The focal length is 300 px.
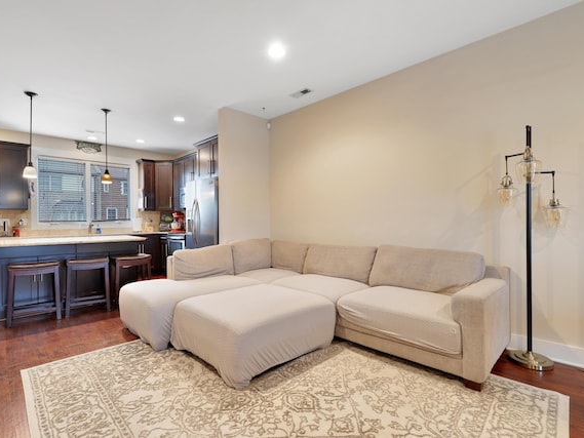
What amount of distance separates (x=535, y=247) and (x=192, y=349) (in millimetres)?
2975

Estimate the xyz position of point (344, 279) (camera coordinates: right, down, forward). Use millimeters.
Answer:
(584, 680, 3400)

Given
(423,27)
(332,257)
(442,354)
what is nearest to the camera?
(442,354)

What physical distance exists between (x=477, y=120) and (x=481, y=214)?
878 millimetres

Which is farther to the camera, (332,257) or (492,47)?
(332,257)

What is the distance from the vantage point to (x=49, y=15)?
2.26 meters

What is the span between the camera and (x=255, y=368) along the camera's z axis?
212cm

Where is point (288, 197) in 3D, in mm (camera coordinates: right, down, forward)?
(-50, -325, 4559)

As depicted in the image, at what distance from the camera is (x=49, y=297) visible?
3.84 meters

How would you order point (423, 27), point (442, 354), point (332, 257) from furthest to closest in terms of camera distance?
point (332, 257) > point (423, 27) > point (442, 354)

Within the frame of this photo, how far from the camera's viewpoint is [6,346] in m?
2.77

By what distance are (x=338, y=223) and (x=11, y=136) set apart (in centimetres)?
589

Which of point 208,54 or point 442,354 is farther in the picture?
point 208,54

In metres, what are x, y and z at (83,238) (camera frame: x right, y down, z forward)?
(-3.03, 0.28, 4.29)

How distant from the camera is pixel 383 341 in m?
2.49

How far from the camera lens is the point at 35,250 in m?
3.67

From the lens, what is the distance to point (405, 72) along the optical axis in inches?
130

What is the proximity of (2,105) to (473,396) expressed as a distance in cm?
607

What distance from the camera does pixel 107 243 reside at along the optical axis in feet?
13.9

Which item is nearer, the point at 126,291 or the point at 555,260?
the point at 555,260

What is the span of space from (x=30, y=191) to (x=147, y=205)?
6.49 feet

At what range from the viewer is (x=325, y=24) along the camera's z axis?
2474 millimetres

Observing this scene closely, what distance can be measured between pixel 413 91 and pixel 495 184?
1.27 meters
